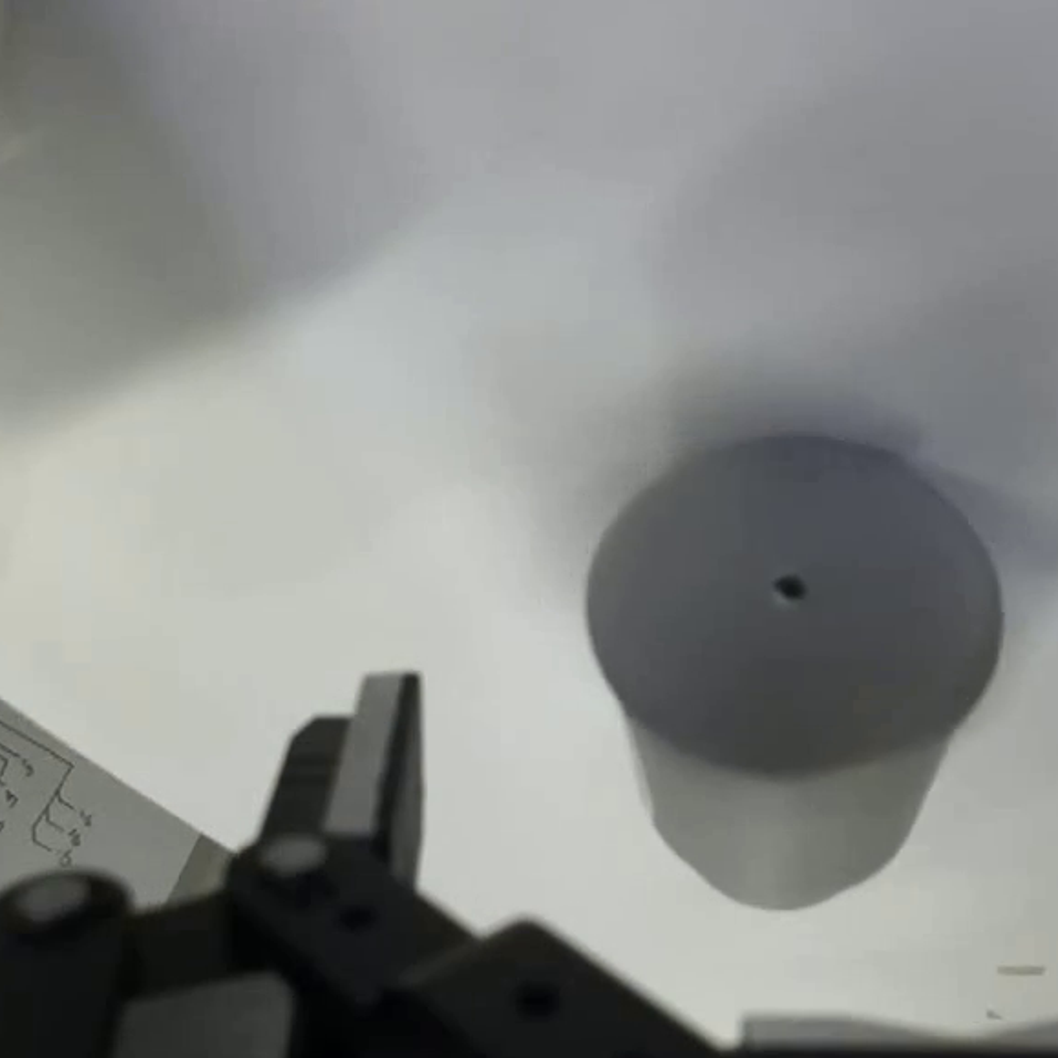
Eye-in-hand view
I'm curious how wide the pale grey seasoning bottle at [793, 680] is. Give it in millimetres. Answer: 45
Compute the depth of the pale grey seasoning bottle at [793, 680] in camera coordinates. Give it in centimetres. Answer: 14.6
